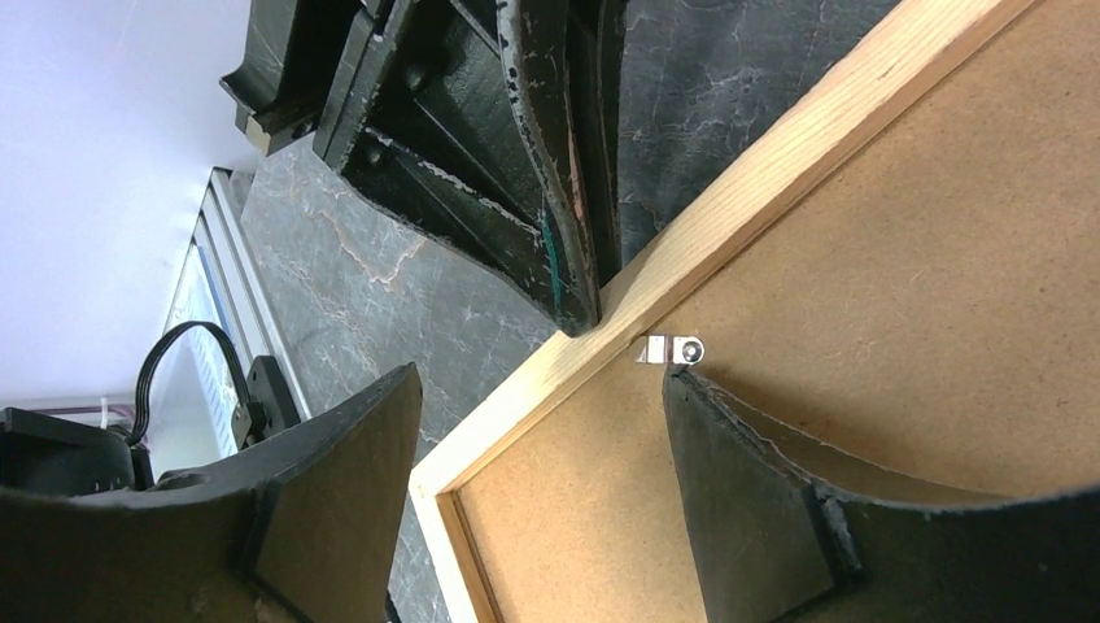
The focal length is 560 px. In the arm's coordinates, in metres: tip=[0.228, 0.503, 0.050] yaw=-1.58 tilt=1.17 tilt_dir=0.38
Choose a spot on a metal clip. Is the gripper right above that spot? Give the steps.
Metal clip: pixel (666, 349)
Spot straight below the gripper: (604, 378)
Gap right in the image: about 0.023 m
Gap up in the image: about 0.008 m
Image right, in the arm's axes = (cos(yaw), sin(yaw)) = (cos(-1.58), sin(-1.58)) = (-0.009, -1.000)
Image up, in the arm's axes = (-sin(yaw), cos(yaw)) = (1.000, -0.009)
Move = gap right * image right + gap up * image up = 0.023 * (-0.009, -1.000) + 0.008 * (1.000, -0.009) = (0.008, -0.023) m
New position = tip + move = (0.228, 0.503) + (0.008, -0.023) = (0.236, 0.480) m
Length of the move = sqrt(0.008^2 + (-0.023)^2) = 0.024 m
Lined up (within 0.02 m)? 0.024 >= 0.02, so no
